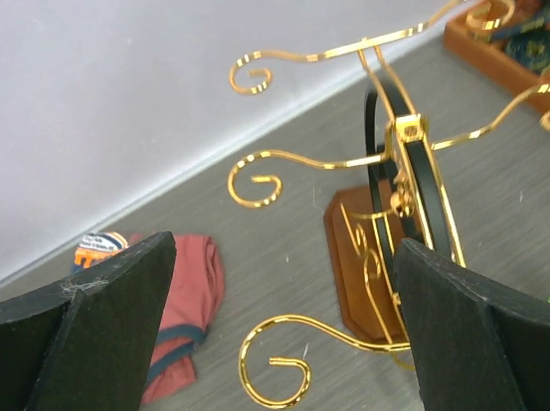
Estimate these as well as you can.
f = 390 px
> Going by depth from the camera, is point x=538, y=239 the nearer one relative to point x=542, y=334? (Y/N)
N
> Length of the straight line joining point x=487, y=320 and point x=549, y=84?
About 21.8 inches
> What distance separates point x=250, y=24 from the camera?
About 20.2 inches
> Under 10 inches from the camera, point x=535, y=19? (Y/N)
N
